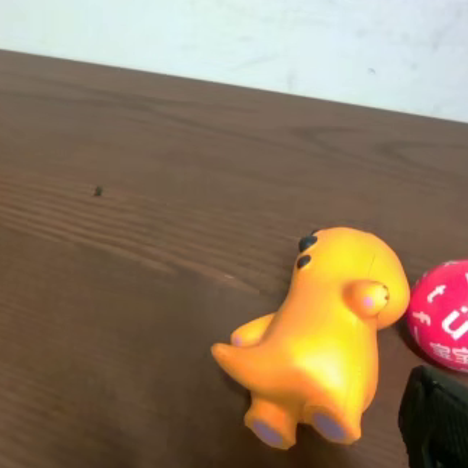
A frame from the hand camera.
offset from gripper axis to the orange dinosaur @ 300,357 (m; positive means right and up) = 0.06, -0.07
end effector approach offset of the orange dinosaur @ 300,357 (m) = 0.09
